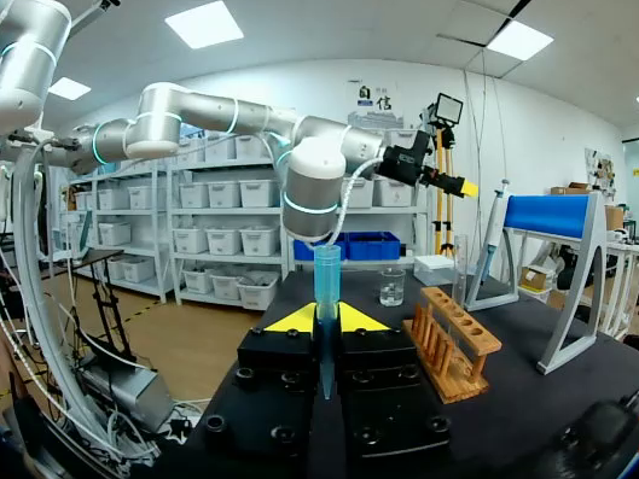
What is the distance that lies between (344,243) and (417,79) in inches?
79.90

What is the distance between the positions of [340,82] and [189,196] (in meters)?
1.944

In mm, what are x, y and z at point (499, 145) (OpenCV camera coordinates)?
(2136, -1063, 2312)

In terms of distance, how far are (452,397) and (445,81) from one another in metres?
3.106

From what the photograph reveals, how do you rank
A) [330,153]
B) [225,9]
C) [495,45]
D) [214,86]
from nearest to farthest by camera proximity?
[330,153] → [225,9] → [495,45] → [214,86]

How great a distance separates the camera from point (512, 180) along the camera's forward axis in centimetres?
235.9

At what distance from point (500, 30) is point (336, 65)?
1829 mm

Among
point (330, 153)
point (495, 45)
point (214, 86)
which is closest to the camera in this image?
point (330, 153)

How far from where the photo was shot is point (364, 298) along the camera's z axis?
66.1cm

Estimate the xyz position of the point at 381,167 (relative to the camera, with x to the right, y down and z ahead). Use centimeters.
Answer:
(11.7, -13.7, 46.1)

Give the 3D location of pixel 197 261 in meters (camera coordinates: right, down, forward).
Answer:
(-1.331, 0.261, 2.560)

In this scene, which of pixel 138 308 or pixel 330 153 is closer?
pixel 330 153

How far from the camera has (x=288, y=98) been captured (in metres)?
2.415

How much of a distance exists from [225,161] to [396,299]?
1.930 meters

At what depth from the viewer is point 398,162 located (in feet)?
1.451

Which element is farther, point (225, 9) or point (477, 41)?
point (477, 41)

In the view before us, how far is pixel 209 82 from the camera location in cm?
244.7

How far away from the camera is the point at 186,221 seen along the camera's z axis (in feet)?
8.575

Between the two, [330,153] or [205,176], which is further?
[205,176]

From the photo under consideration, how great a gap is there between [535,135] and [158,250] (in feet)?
15.457

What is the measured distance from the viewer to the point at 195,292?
228.4cm

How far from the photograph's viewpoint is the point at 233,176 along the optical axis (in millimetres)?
2471

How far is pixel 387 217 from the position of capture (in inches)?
99.54
